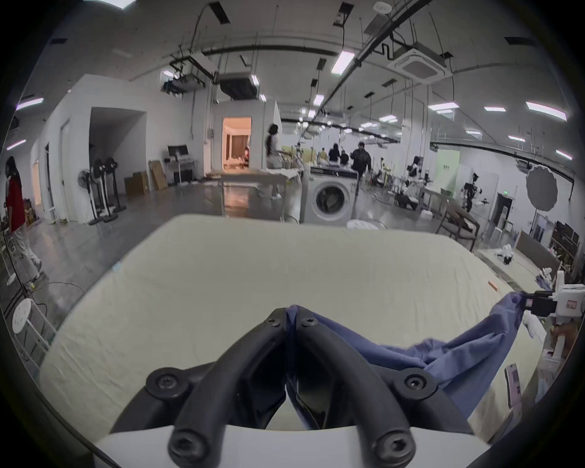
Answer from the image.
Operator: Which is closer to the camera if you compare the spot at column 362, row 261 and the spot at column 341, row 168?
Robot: spot at column 362, row 261
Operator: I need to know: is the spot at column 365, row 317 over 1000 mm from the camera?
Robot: no
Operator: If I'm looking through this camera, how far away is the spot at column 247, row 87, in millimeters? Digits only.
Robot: 4170
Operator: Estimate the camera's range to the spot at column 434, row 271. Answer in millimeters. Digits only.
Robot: 618
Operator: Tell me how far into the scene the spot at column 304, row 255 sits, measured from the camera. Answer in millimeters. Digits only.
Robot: 684
